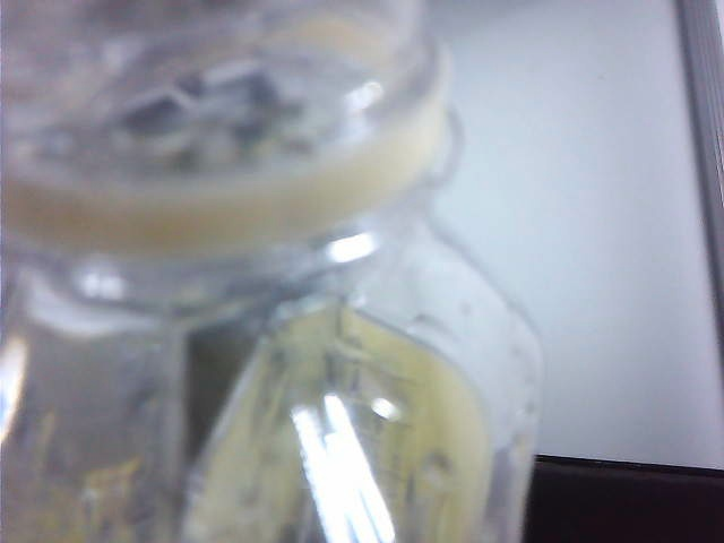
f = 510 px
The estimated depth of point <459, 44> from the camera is 16 in.
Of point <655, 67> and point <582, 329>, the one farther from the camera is point <655, 67>.
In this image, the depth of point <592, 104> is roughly 15 in.
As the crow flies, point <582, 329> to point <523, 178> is 4 in.
